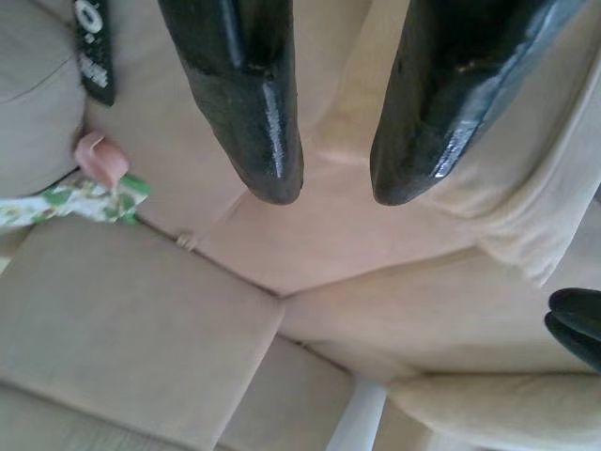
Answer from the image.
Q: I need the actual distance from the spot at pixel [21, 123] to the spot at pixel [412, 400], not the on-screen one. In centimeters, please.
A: Roughly 98.5 cm.
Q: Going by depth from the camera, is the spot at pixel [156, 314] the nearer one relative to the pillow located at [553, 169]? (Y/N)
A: N.
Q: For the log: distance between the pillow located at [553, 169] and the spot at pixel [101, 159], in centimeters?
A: Roughly 56.9 cm.
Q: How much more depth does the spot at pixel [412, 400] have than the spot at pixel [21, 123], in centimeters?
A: Roughly 54.4 cm.
